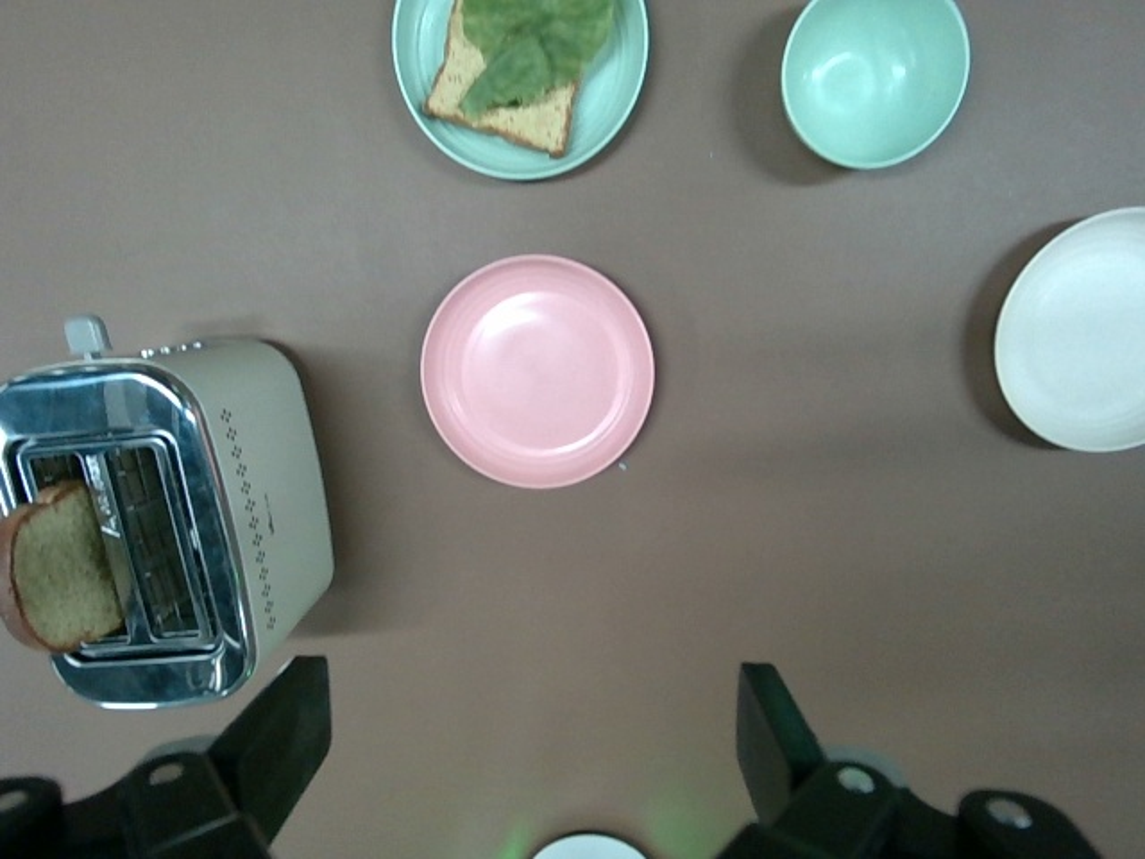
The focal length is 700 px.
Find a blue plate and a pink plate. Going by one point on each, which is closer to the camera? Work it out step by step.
Blue plate: pixel (614, 79), depth ≈ 54.5 cm
Pink plate: pixel (539, 374), depth ≈ 61.0 cm
Depths: 54.5 < 61.0
Closer: blue plate
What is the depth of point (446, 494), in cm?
63.7
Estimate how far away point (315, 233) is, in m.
0.59
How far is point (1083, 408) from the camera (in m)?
0.58
